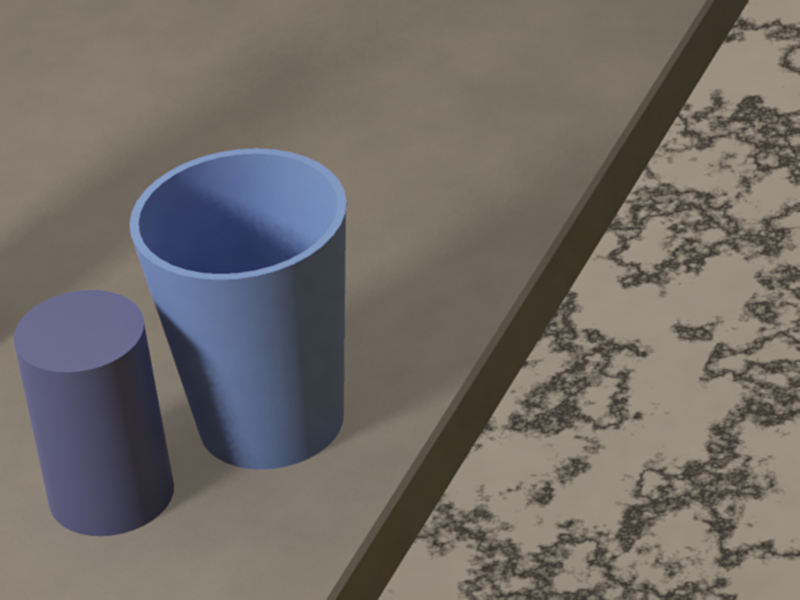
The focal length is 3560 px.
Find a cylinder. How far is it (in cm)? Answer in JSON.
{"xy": [94, 412], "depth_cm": 120.7}
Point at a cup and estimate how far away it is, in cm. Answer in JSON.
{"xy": [258, 322], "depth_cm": 120.9}
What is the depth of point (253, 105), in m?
1.44
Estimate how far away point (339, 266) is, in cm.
122.3
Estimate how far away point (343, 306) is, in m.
1.24
